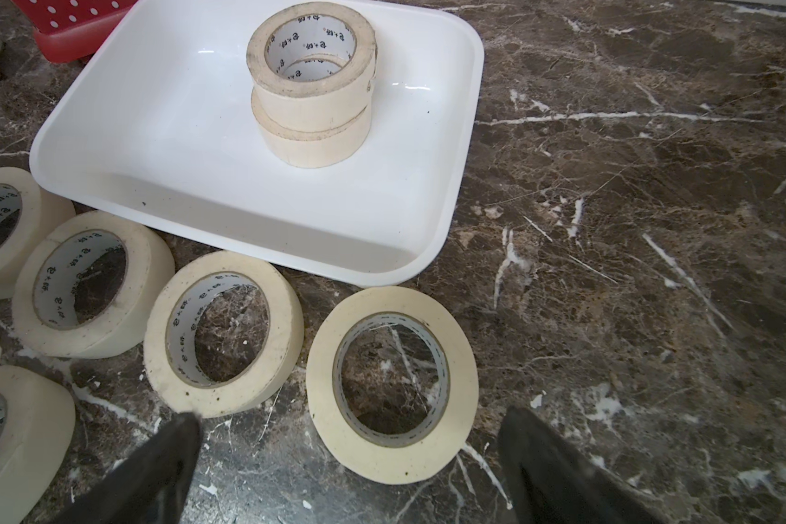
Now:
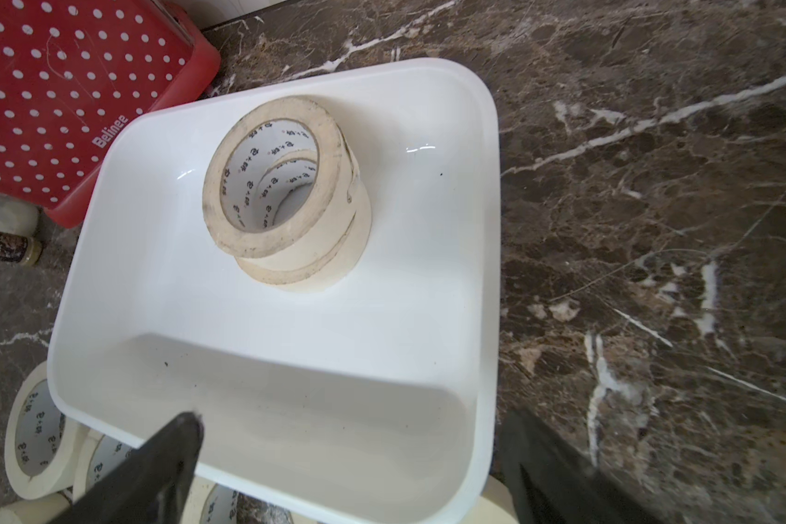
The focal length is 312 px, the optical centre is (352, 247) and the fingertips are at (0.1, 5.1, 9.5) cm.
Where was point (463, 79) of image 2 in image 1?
[471, 36]
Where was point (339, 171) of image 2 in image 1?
[370, 59]
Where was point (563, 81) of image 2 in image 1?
[518, 79]
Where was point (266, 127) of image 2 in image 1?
[313, 19]
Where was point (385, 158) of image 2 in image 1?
[389, 87]
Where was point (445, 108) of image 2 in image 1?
[448, 60]
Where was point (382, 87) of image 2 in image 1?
[409, 25]
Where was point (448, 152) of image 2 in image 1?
[439, 95]
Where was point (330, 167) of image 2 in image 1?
[364, 54]
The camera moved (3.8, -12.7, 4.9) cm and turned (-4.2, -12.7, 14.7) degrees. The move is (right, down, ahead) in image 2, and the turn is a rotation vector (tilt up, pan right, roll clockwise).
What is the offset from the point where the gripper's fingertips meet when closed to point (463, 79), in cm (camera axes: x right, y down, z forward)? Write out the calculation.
In image 1: (471, 36)
Lens distortion: small
With the camera's turn undone = (471, 36) rotated by (4.2, 12.7, -14.7) degrees = (495, -61)
Disparity in y = -61 - 79 = -140 px
Pixels from centre = -61 - 247 = -308 px
Depth = (focal length × move down - pixels from centre × move ahead) / disparity = (312 × (-12.7) - (-308) × 4.9) / (-140) = (-3962.4 - (-1509.2)) / (-140) = -2453.2 / (-140) = 17.5 cm
Right of the camera ≈ 6.2 cm
Down from the camera ≈ -8.8 cm
Offset = (right, down, depth) - fingertips = (6.2, -8.8, 17.5) - (0.1, 5.1, 9.5) = (6.1, -13.9, 8.0) cm
Is that point where the fingertips would close? no
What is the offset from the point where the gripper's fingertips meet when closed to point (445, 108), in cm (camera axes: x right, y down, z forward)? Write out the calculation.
In image 1: (448, 60)
Lens distortion: small
With the camera's turn undone = (448, 60) rotated by (4.2, 12.7, -14.7) degrees = (474, -21)
Disparity in y = -21 - 108 = -129 px
Pixels from centre = -21 - 247 = -268 px
Depth = (focal length × move down - pixels from centre × move ahead) / disparity = (312 × (-12.7) - (-268) × 4.9) / (-129) = (-3962.4 - (-1313.2)) / (-129) = -2649.2 / (-129) = 20.5 cm
Right of the camera ≈ 6.1 cm
Down from the camera ≈ -8.5 cm
Offset = (right, down, depth) - fingertips = (6.1, -8.5, 20.5) - (0.1, 5.1, 9.5) = (6.0, -13.6, 11.0) cm
Is that point where the fingertips would close? no
